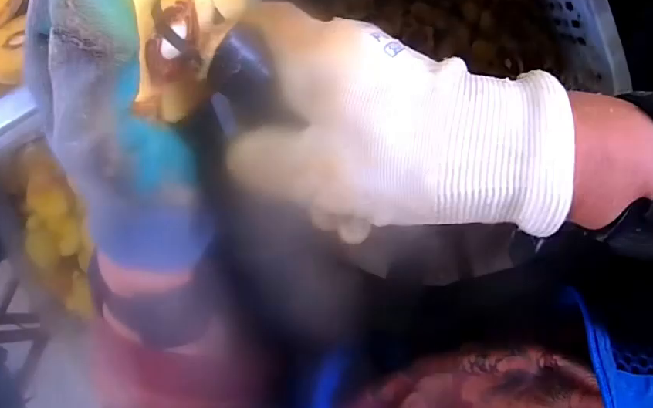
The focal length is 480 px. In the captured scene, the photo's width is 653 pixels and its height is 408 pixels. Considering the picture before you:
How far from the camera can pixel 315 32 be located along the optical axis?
0.472 feet

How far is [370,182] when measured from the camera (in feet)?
0.46

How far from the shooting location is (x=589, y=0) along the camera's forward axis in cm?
31.4

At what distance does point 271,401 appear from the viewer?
24.2 cm

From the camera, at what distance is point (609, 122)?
127 millimetres

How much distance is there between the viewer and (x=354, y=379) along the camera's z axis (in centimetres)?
22.9

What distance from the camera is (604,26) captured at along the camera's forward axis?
315 millimetres
